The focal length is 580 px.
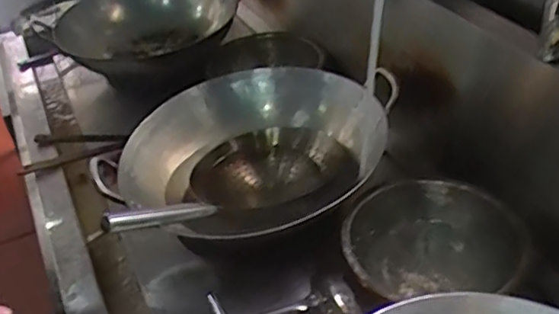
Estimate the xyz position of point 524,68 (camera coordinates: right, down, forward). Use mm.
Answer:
(485, -174, 1158)

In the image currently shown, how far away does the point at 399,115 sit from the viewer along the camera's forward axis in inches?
46.69

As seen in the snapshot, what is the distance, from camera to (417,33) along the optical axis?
3.589 ft

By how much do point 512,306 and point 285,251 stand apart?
0.397 meters

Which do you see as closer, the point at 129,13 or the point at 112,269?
the point at 112,269

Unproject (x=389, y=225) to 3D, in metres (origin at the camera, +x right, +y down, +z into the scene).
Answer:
(0.189, 0.117, 1.005)

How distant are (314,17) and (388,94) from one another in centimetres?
43.9

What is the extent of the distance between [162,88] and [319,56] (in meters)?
0.371

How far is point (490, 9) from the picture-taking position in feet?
3.583

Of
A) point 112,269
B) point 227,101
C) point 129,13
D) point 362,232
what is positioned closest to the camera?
point 362,232

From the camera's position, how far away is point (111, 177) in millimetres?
1211

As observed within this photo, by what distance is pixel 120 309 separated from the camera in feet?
3.618

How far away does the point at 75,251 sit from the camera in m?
1.112

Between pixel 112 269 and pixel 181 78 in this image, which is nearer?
pixel 112 269

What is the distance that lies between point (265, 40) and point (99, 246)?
2.048 feet

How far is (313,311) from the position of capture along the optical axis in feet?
2.874

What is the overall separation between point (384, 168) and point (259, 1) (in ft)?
2.458

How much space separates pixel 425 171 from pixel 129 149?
23.97 inches

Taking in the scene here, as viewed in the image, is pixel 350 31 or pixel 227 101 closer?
pixel 227 101

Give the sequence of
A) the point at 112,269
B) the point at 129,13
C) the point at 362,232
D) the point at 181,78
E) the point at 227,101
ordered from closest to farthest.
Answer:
the point at 362,232
the point at 112,269
the point at 227,101
the point at 181,78
the point at 129,13

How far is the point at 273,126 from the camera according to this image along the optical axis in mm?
1150

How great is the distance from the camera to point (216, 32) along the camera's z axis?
1421 mm

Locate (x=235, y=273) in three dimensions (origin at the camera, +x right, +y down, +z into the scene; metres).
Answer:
(-0.078, 0.209, 1.047)
